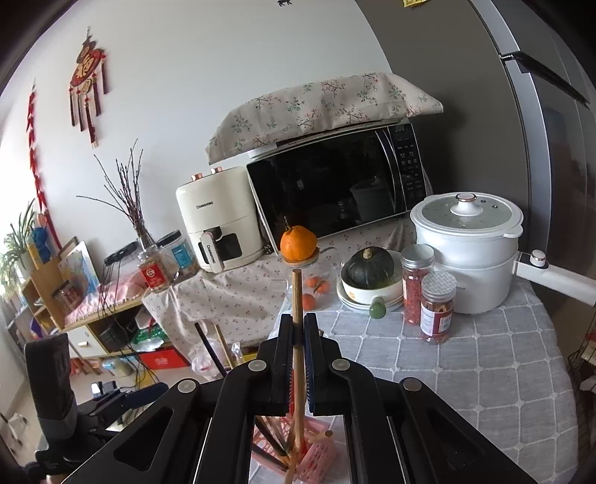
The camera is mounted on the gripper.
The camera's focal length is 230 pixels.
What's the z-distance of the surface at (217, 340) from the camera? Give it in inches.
26.5
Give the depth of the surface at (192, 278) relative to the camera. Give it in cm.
67.2
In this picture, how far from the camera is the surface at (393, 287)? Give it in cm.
39.7
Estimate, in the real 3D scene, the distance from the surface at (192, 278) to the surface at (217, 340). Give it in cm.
21.2
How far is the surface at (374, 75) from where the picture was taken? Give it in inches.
15.7
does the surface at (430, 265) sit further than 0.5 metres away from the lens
no
